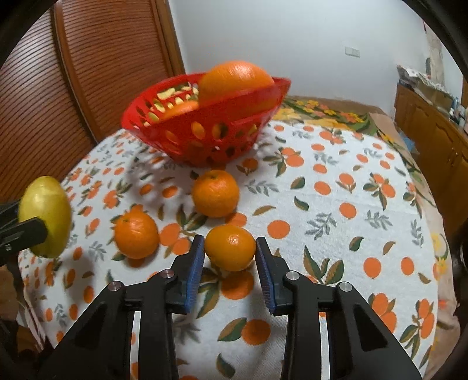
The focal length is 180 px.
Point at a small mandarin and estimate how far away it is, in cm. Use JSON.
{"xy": [230, 247], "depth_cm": 10.8}
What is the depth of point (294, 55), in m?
1.355
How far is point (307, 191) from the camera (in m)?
0.185
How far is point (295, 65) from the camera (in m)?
1.442
